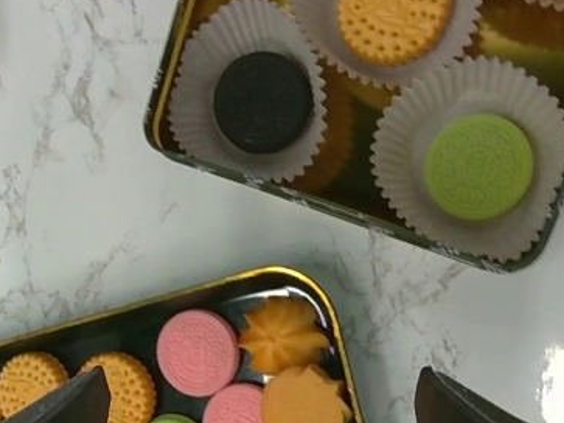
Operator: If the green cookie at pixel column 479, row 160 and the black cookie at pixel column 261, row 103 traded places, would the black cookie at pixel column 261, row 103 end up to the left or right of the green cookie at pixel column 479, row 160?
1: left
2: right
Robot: 2: right
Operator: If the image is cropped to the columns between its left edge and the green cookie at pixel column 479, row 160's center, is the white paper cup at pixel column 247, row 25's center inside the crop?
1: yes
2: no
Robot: 1: yes
